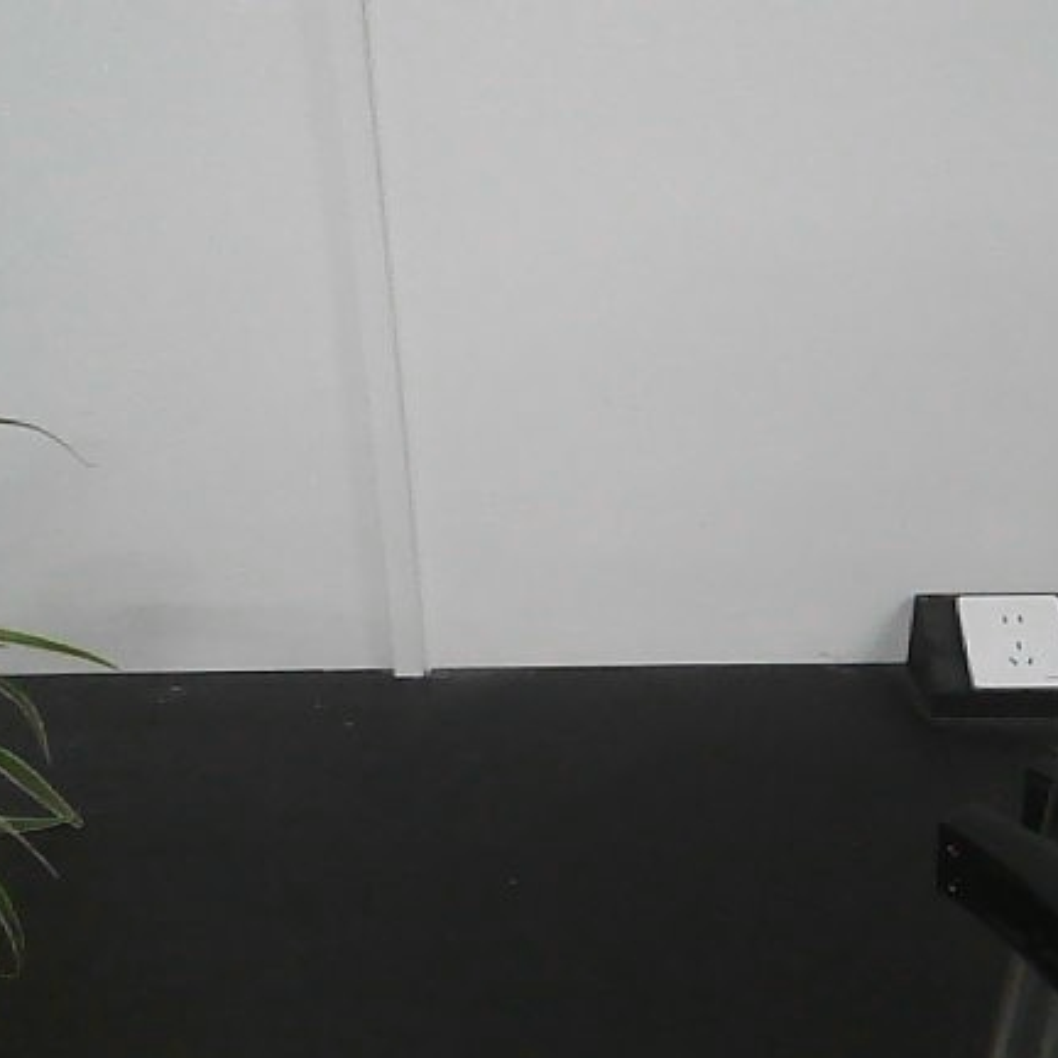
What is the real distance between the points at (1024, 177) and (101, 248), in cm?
69.3
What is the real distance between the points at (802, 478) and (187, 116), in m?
0.535
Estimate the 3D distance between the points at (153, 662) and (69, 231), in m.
0.367
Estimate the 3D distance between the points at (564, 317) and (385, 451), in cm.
17.7
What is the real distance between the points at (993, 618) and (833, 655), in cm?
13.8
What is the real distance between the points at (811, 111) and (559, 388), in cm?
27.7
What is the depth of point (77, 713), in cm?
100.9
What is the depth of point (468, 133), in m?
0.872
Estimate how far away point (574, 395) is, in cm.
95.3
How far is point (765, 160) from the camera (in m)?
0.882
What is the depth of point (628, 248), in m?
0.907
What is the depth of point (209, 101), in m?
0.860
